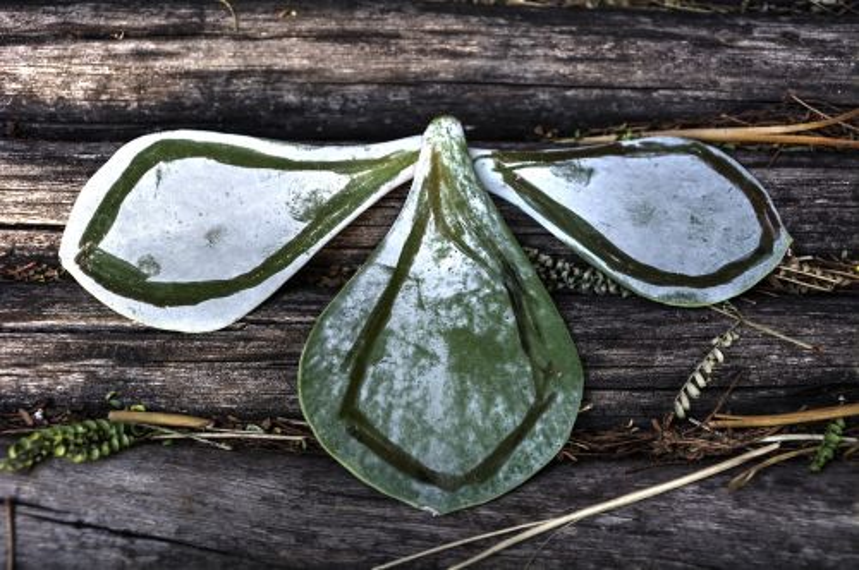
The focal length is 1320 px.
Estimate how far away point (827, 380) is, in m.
0.346
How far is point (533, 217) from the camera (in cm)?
35.8
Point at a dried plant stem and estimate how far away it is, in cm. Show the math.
Location: (229, 436)
Edges: (152, 436), (306, 438)
Size in pixels = sqrt((306 - 152)**2 + (438 - 436)**2) = 154 px
True size ~ 3.9 cm
Depth = focal length * true size / size in pixels = 1320 * 3.9 / 154 = 33.4 cm
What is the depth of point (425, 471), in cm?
32.5
